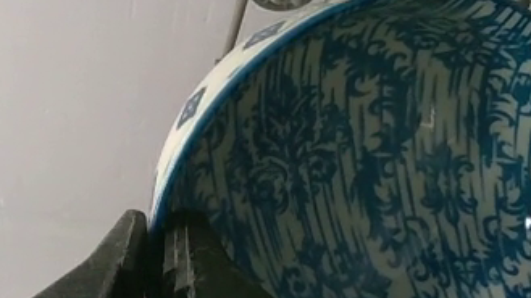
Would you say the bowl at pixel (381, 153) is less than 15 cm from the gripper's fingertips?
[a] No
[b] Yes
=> [b] Yes
